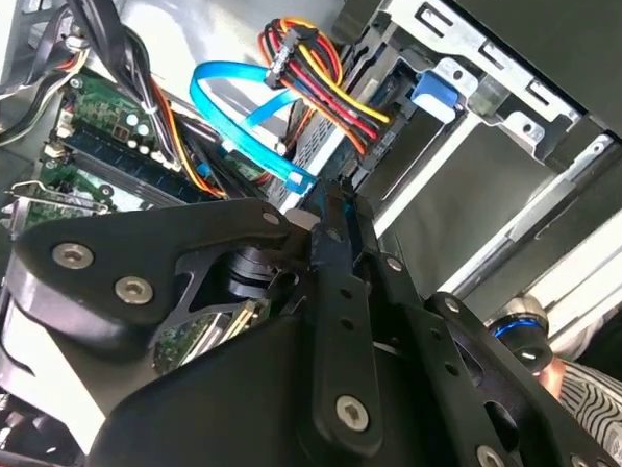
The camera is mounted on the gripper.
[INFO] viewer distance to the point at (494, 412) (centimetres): 9.9
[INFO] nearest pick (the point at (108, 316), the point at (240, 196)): point at (108, 316)
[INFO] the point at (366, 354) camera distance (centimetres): 7.6
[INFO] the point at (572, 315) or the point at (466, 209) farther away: point at (572, 315)
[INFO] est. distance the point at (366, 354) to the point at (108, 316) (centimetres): 4.5
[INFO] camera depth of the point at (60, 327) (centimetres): 6.6
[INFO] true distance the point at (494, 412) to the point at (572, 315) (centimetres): 40.7
